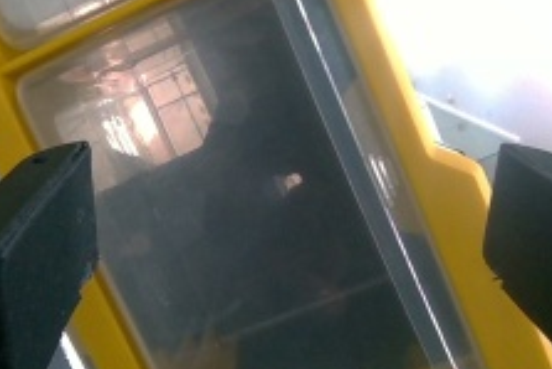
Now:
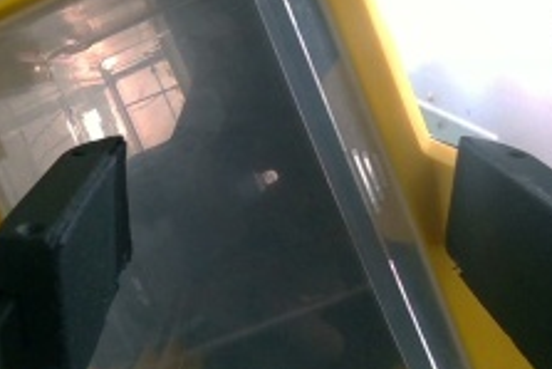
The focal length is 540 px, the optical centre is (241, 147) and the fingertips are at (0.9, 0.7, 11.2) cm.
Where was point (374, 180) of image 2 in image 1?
[388, 180]
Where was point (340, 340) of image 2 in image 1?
[363, 324]
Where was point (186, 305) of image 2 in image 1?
[220, 297]
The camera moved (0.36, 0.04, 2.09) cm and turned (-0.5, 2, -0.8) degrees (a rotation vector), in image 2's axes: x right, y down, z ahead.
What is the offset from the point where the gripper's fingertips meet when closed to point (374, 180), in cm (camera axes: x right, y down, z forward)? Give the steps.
In image 1: (388, 180)
Lens distortion: small
With the camera's turn undone = (388, 180) rotated by (0.5, -2, 0.8) degrees = (367, 177)
Shift in x = 367 − 374 = -7 px, too small to triangulate
Depth ≈ 10.5 cm
Right of the camera = (x − centre x) × depth / focal length = (374 − 241) × 10.5 / 540 = 2.6 cm
Down from the camera = (y − centre y) × depth / focal length = (180 − 147) × 10.5 / 540 = 0.6 cm
From the fingertips = (right, down, depth) − fingertips = (2.6, 0.6, 10.5) − (0.9, 0.7, 11.2) = (1.7, -0.1, -0.7) cm
Between the fingers? yes
